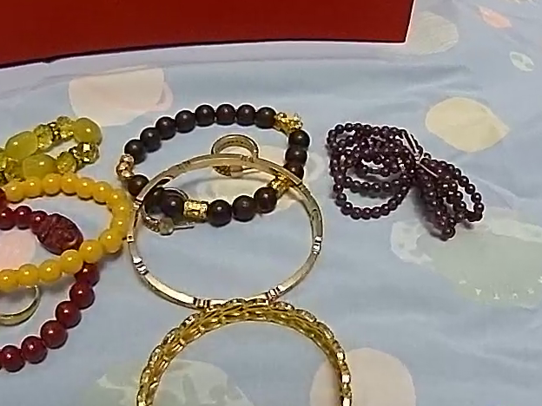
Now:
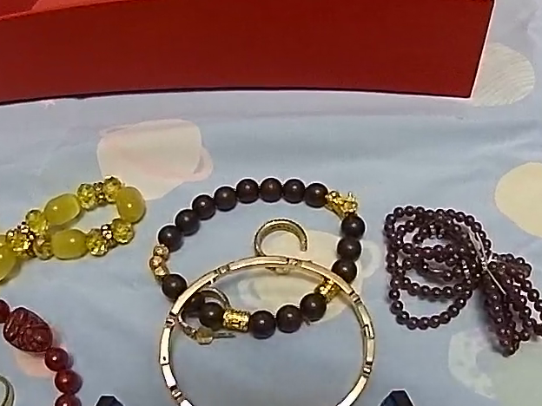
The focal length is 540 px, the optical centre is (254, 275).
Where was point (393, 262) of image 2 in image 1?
[336, 167]
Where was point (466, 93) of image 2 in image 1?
[399, 38]
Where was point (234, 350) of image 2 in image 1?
[193, 237]
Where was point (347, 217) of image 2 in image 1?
[294, 132]
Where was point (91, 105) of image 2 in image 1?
[62, 59]
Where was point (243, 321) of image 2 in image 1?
[202, 209]
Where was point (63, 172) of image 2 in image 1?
[37, 105]
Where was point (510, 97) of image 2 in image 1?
[436, 48]
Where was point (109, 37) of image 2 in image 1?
out of view
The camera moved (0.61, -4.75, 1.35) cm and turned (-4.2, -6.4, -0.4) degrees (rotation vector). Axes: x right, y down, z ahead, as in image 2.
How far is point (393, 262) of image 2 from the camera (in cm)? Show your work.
In image 1: (336, 167)
Lens distortion: small
With the camera's turn undone = (336, 167) rotated by (4.2, 6.4, 0.4) degrees = (402, 123)
Shift in y = 123 - 262 = -139 px
Pixels from centre = 123 - 275 = -152 px
Depth = (focal length * move down - pixels from centre * move ahead) / shift = (540 * (-4.75) - (-152) * 1.35) / (-139) = (-2565 - (-205.2)) / (-139) = -2359.8 / (-139) = 17.0 cm
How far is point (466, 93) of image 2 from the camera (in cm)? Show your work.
In image 1: (399, 38)
Lens distortion: too large to triangulate
Depth ≈ 19.3 cm
